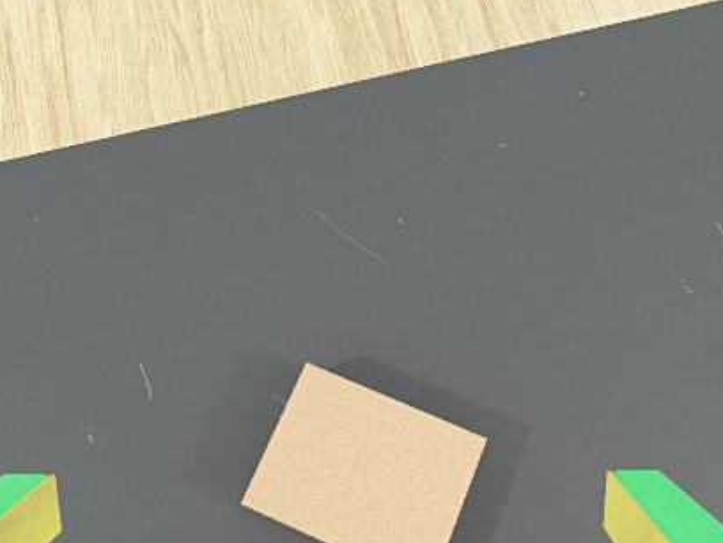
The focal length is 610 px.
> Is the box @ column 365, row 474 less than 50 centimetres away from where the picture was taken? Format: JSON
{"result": true}
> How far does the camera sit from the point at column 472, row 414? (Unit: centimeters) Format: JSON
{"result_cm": 36.2}
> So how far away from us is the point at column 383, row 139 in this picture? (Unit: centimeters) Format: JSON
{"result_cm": 42.8}
